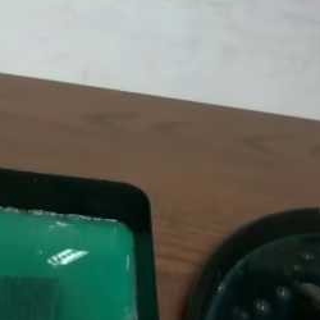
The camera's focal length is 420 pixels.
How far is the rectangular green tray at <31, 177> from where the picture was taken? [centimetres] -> Roughly 32.7 centimetres from the viewpoint.
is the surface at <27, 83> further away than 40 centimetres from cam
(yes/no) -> Yes.
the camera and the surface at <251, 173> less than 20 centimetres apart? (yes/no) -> No.
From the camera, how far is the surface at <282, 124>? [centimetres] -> I'd say 60.4 centimetres.
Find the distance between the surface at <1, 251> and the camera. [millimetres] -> The depth is 297 millimetres.
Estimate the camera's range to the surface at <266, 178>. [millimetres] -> It's roughly 475 millimetres from the lens.
